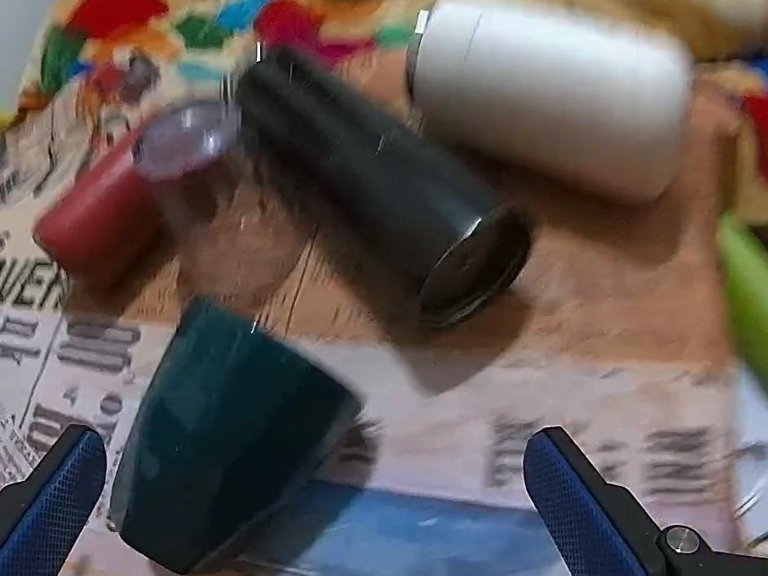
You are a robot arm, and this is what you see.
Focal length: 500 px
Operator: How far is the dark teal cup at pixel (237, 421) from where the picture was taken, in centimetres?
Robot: It's roughly 14 cm from the lens.
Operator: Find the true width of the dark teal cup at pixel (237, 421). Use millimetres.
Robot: Somewhere near 56 mm.
